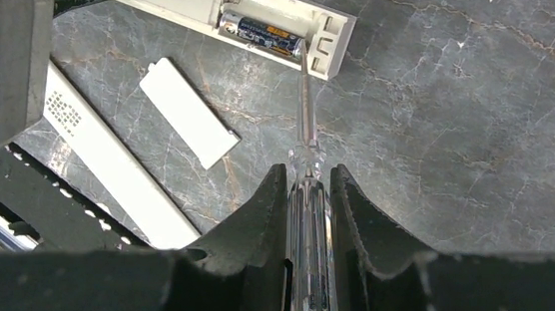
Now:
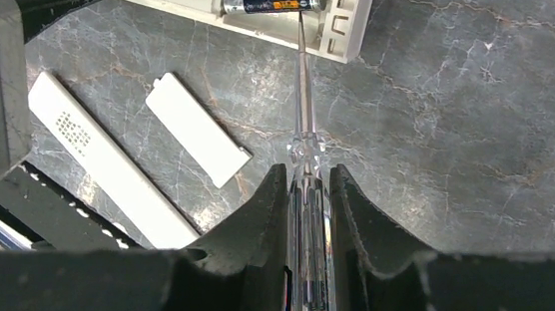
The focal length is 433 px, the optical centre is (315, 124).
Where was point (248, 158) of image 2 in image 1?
[236, 142]
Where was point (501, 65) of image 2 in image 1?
[471, 62]
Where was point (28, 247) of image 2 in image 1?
[5, 228]
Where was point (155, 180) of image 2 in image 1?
[143, 162]
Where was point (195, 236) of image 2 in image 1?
[179, 216]
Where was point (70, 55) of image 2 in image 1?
[65, 37]
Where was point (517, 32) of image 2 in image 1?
[486, 33]
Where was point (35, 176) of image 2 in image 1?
[19, 156]
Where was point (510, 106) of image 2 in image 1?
[478, 99]
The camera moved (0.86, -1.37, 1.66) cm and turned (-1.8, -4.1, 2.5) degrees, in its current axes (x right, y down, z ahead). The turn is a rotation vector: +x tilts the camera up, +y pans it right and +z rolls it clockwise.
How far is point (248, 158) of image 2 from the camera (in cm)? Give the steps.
Match in image 1: (236, 142)
Lens distortion: small
Without the rotation = (236, 142) rotated by (1.8, 4.1, -2.5) degrees = (268, 131)
Parallax in y = 131 - 158 = -27 px
Pixels from centre = 131 - 124 = 7 px
Depth = (focal length * move down - pixels from centre * move ahead) / parallax = (433 * (-1.37) - 7 * 1.66) / (-27) = (-593.21 - 11.62) / (-27) = -604.83 / (-27) = 22.4 cm
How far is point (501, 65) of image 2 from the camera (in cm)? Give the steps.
Match in image 1: (471, 62)
Lens distortion: small
Without the rotation = (471, 62) rotated by (1.8, 4.1, -2.5) degrees = (505, 38)
Parallax in y = 38 - 65 = -27 px
Pixels from centre = 38 - 124 = -86 px
Depth = (focal length * move down - pixels from centre * move ahead) / parallax = (433 * (-1.37) - (-86) * 1.66) / (-27) = (-593.21 - (-142.76)) / (-27) = -450.45 / (-27) = 16.7 cm
